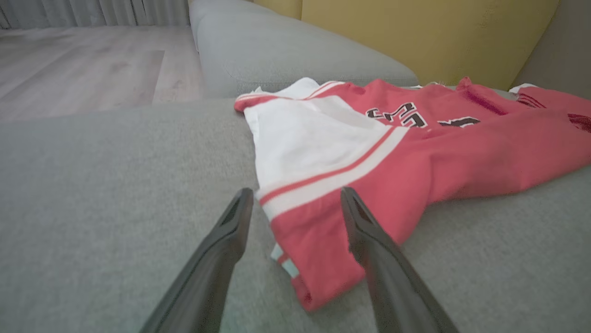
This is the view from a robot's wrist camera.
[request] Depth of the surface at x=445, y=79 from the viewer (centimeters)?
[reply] Roughly 61.8 cm.
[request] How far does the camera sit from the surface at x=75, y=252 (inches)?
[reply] Roughly 4.3 in.
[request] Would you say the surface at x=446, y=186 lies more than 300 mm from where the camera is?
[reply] No.
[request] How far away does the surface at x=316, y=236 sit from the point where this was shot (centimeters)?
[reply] Roughly 10.9 cm.
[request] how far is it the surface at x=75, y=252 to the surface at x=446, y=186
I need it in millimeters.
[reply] Roughly 208 mm.
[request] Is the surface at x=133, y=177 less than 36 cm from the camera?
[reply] Yes.
